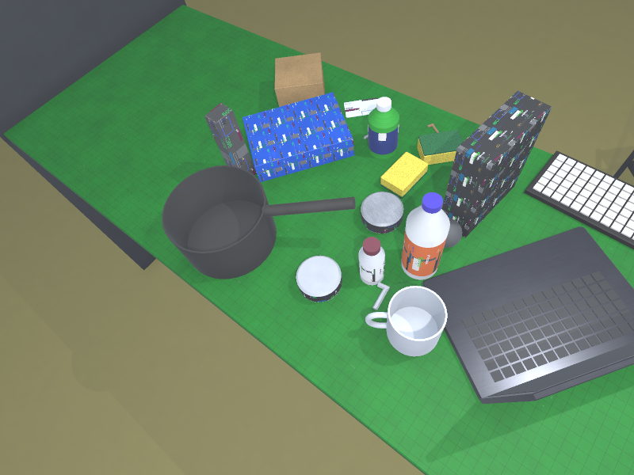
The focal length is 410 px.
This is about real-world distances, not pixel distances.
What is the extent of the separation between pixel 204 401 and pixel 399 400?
1070mm

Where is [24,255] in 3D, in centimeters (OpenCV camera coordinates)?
(-138.9, 8.5, 197.4)

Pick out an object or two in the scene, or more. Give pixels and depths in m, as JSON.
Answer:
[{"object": "can", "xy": [382, 212], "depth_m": 0.825}, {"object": "box", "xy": [298, 137], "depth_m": 0.928}, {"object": "bottle", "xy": [425, 237], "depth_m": 0.655}]

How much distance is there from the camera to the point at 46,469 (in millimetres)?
1476

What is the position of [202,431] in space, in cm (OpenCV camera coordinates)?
(-40.9, 69.2, 148.1)

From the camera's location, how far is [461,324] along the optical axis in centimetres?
71.8

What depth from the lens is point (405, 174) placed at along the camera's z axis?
0.87m

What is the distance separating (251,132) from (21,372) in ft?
4.90

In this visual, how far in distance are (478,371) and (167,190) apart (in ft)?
2.47

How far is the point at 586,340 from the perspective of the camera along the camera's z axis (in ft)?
2.23

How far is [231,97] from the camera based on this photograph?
110.7 centimetres

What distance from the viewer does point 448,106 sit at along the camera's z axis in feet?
7.04

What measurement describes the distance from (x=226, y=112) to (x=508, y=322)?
2.094 feet

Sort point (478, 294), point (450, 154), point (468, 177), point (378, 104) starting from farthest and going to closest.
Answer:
point (450, 154), point (378, 104), point (478, 294), point (468, 177)

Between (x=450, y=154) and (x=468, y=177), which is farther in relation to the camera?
(x=450, y=154)

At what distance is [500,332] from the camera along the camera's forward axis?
0.70 meters

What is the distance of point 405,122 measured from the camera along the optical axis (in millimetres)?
989

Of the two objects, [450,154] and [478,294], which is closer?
[478,294]
